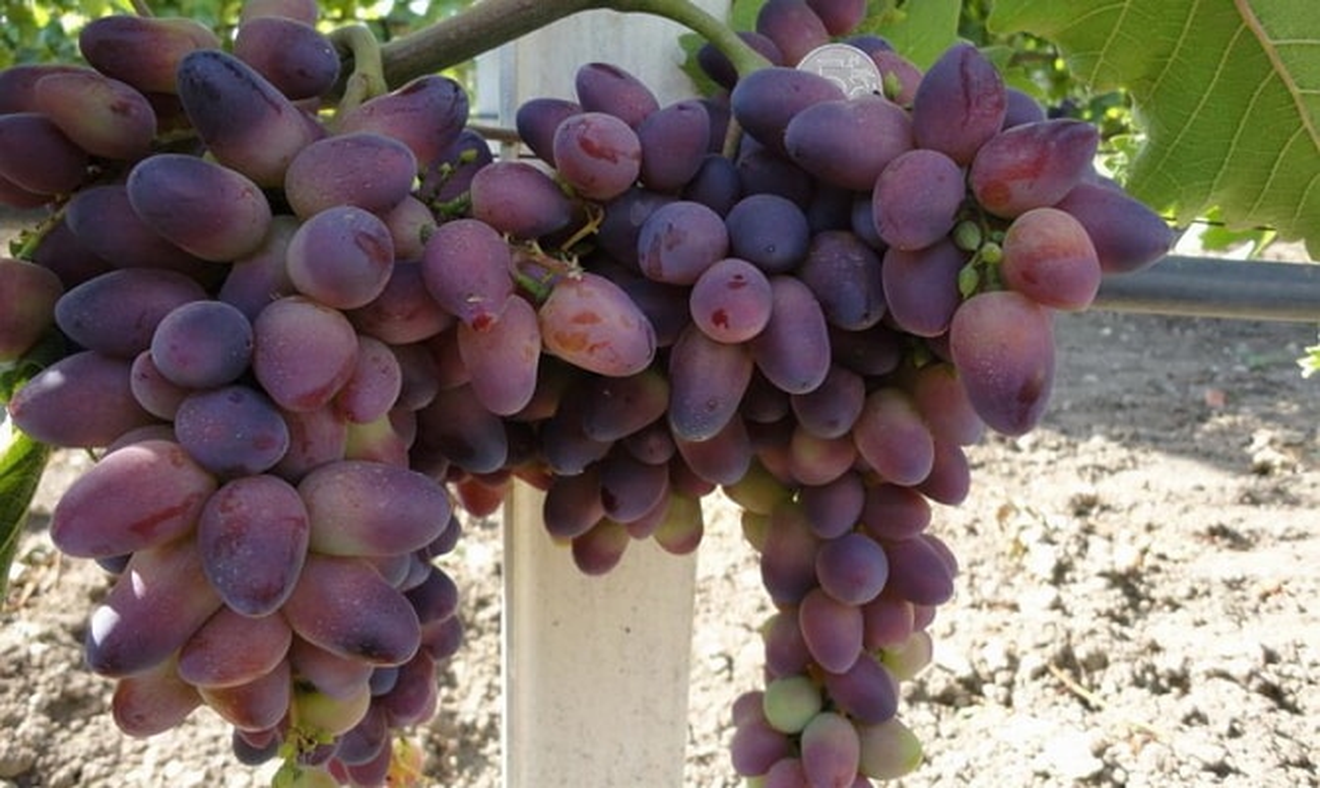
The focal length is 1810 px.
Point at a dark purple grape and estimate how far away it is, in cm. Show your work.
Position in the image: (136, 499)
Edge pixels: (52, 534), (205, 471)
Apparent span = √((205 - 52)² + (534 - 471)²) = 165 px
Actual span ≈ 3.9 cm
Distance = focal length × actual span / apparent span = 1810 × 3.9 / 165 = 42.8 cm
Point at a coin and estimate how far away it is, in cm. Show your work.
Position in the image: (844, 67)
Edge pixels: (806, 54), (883, 83)
Apparent span = √((883 - 806)² + (83 - 54)²) = 82 px
Actual span ≈ 2.5 cm
Distance = focal length × actual span / apparent span = 1810 × 2.5 / 82 = 55.2 cm
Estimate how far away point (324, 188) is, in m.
0.46
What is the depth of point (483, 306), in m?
0.46
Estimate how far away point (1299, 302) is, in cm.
70.8
